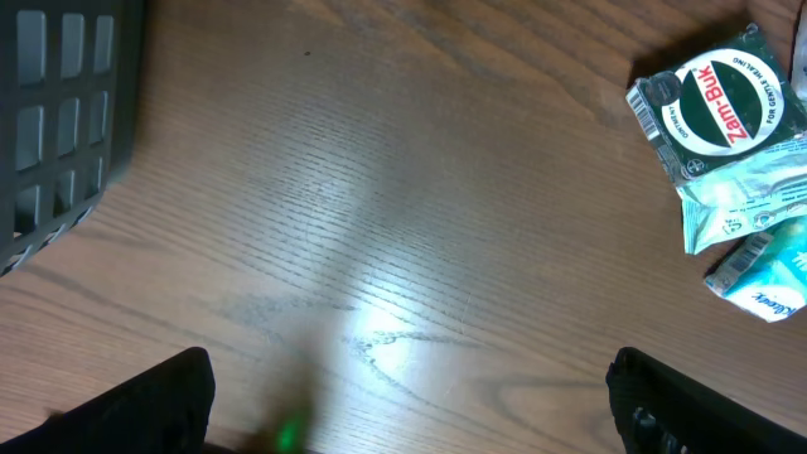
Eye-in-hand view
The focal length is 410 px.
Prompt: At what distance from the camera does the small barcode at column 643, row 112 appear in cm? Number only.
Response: 23.0

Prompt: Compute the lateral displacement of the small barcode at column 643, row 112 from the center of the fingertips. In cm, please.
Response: right by 13.5

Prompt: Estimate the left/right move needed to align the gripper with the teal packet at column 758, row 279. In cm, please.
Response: right by 22.5

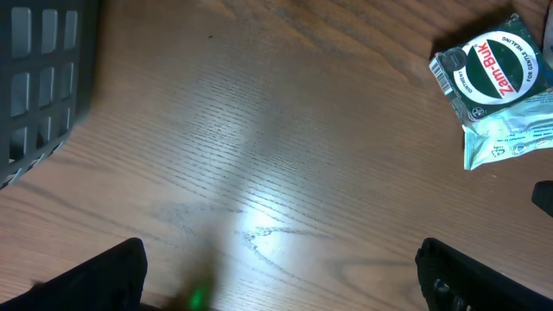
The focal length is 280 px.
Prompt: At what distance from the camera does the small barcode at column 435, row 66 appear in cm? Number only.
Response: 23.2

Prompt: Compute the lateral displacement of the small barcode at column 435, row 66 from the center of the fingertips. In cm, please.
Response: right by 13.1

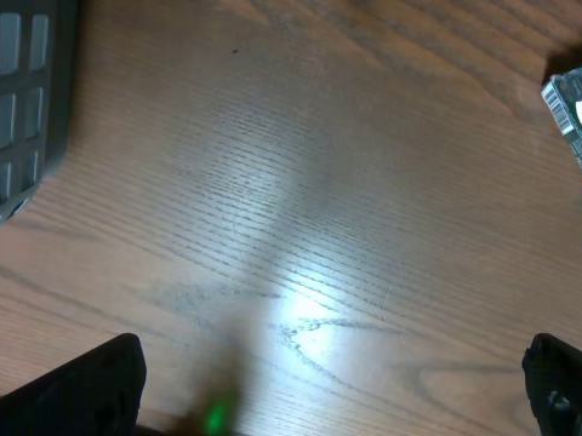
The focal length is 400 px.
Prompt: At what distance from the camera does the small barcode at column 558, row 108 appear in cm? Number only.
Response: 23.0

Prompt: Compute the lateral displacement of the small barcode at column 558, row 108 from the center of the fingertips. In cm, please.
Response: right by 13.5

